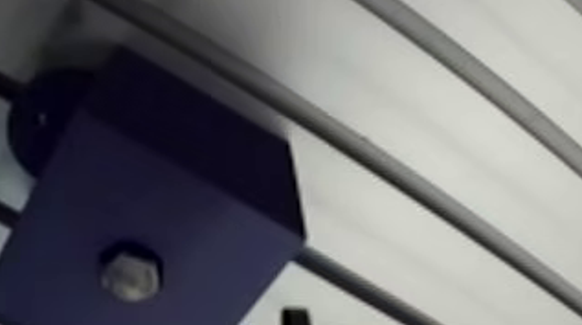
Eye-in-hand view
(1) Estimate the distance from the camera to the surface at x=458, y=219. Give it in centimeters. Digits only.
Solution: 29.3
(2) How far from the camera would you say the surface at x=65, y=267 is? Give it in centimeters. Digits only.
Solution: 20.0
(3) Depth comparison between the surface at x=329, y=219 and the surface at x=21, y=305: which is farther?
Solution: surface at x=329, y=219
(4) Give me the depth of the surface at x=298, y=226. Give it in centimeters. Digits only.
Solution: 20.6
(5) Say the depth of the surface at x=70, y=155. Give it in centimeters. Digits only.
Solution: 18.6
